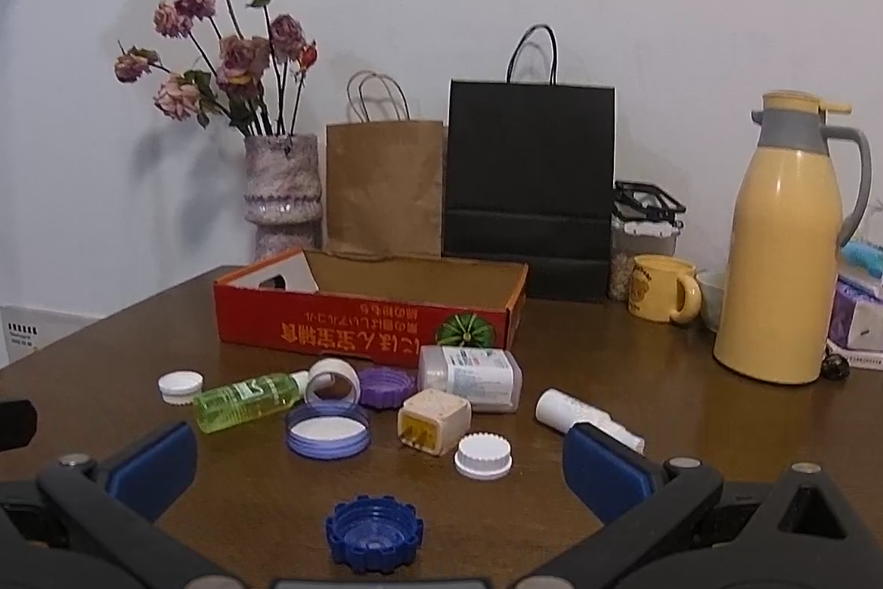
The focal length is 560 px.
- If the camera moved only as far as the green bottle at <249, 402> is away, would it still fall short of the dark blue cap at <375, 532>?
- No.
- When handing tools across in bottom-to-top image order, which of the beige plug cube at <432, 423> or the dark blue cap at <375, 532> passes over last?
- The beige plug cube.
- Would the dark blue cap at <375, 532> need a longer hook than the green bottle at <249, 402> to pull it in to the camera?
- No.
